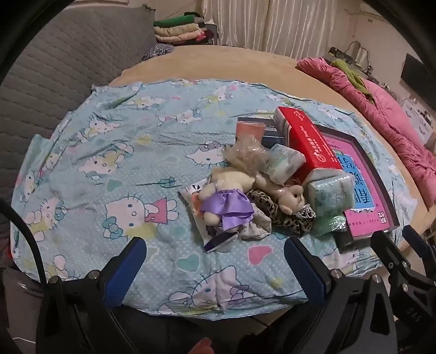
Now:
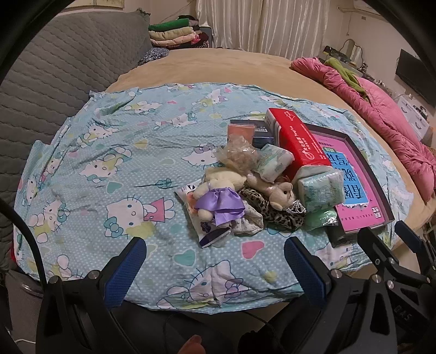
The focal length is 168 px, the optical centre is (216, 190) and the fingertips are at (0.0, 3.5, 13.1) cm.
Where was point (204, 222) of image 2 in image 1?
[210, 225]
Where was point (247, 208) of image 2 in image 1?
[256, 212]
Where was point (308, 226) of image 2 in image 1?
[316, 231]
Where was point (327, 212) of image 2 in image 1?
[336, 217]
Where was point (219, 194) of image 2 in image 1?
[227, 196]
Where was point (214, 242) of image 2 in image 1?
[219, 247]
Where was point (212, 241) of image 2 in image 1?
[218, 246]
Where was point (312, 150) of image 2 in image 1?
[324, 152]
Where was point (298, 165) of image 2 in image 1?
[309, 168]
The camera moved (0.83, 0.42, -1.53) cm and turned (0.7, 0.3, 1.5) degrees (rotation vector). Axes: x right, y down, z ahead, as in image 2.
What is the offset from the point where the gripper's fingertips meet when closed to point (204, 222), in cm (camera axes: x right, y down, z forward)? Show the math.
In image 1: (210, 225)
Lens distortion: small
Without the rotation = (210, 225) rotated by (-0.7, -0.3, -1.5) degrees = (210, 227)
Parallax in x = 210 − 204 = 6 px, too small to triangulate
Depth ≈ 22.3 cm
Right of the camera = (x − centre x) × depth / focal length = (204 − 216) × 22.3 / 168 = -1.6 cm
Down from the camera = (y − centre y) × depth / focal length = (222 − 190) × 22.3 / 168 = 4.2 cm
Offset = (right, down, depth) − fingertips = (-1.6, 4.2, 22.3) − (0.0, 3.5, 13.1) = (-1.6, 0.7, 9.2) cm
Between the fingers? no
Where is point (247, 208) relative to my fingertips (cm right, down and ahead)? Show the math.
In image 1: (256, 212)
Lens distortion: small
Without the rotation = (256, 212) rotated by (-0.7, -0.3, -1.5) degrees = (256, 213)
Parallax in x = 256 − 247 = 9 px, too small to triangulate
Depth ≈ 23.2 cm
Right of the camera ≈ 4.4 cm
Down from the camera ≈ 2.6 cm
Offset = (right, down, depth) − fingertips = (4.4, 2.6, 23.2) − (0.0, 3.5, 13.1) = (4.4, -0.9, 10.1) cm
Between the fingers? no
